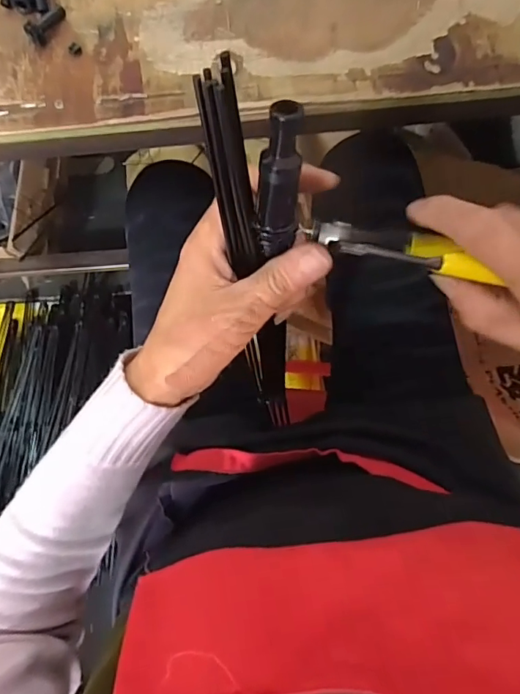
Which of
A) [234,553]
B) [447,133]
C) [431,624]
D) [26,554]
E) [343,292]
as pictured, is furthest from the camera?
[447,133]

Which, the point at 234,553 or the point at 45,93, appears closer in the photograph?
the point at 234,553

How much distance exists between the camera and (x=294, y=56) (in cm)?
37.2

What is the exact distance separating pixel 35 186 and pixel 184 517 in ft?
2.50

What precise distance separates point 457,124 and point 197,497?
1.07m

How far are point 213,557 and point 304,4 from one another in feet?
1.36

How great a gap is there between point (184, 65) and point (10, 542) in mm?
373

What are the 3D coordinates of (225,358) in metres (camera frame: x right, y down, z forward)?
(-0.019, 0.004, 0.253)

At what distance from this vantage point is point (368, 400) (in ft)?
1.66

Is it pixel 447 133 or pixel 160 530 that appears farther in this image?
pixel 447 133

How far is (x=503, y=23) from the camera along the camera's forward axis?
367mm

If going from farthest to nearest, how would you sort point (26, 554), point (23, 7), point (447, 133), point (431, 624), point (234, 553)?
point (447, 133) → point (23, 7) → point (26, 554) → point (234, 553) → point (431, 624)

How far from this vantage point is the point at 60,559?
1.034ft

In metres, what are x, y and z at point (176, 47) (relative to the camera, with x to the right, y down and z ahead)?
(-0.071, -0.255, 0.375)

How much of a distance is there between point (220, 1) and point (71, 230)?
836 mm

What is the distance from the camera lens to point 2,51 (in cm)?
37.4

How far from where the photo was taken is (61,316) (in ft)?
3.33

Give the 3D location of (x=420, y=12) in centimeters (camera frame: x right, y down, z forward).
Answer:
(13.0, -27.3, 37.0)

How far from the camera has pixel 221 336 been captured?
24.2cm

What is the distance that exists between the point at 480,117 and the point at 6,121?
3.456 feet

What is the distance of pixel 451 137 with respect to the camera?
3.459ft

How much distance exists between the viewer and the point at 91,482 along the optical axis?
0.954ft

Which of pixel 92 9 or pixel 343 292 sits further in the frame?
pixel 343 292
